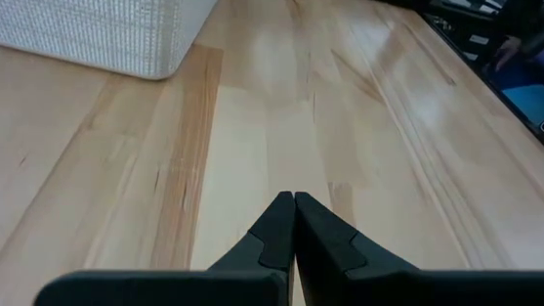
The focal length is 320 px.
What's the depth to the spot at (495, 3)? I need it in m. Its depth is about 0.714 m.
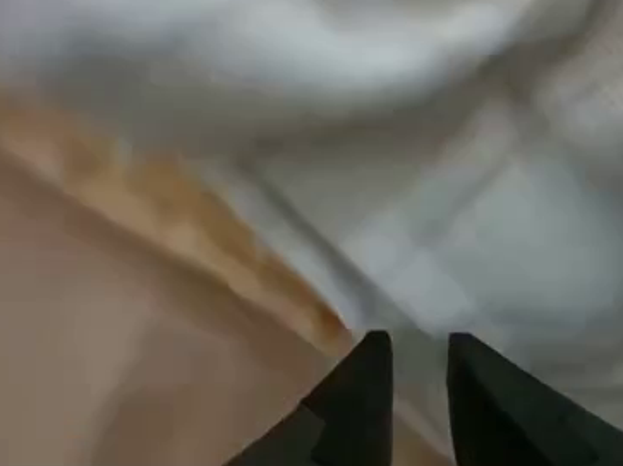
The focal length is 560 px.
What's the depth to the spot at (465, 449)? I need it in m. Its depth is about 0.084 m.
